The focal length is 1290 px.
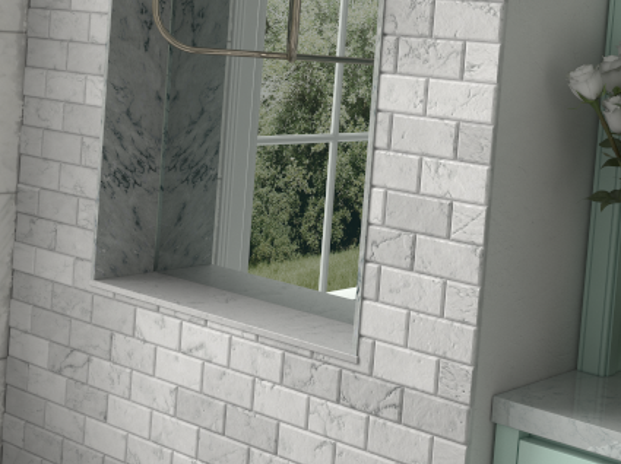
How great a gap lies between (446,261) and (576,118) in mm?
381

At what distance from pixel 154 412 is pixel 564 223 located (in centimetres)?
92

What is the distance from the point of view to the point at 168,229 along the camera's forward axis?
2.88 m

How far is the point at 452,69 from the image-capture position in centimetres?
218

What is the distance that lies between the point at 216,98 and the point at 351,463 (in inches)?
32.9

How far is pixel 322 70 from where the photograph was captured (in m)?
2.58

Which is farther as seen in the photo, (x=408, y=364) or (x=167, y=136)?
(x=167, y=136)

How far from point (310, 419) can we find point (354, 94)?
0.62m

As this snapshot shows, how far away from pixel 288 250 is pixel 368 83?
15.5 inches

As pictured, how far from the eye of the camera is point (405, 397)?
90.4 inches

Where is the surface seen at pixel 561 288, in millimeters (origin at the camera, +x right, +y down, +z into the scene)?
(450, 97, 2414)

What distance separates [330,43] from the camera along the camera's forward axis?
256 centimetres

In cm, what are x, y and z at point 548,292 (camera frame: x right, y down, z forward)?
(42, 10, 238)

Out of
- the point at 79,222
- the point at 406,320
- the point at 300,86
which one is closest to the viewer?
the point at 406,320

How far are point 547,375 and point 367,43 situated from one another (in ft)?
2.29

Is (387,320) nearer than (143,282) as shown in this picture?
Yes

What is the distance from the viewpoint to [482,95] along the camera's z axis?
7.05ft

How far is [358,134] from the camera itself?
254 cm

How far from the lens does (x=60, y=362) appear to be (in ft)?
9.39

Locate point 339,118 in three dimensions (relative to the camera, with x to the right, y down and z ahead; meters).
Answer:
(0.06, -0.22, 2.56)

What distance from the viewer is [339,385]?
2.39 meters

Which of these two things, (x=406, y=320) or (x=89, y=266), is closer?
(x=406, y=320)

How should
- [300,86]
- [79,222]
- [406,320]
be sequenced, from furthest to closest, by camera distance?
1. [79,222]
2. [300,86]
3. [406,320]
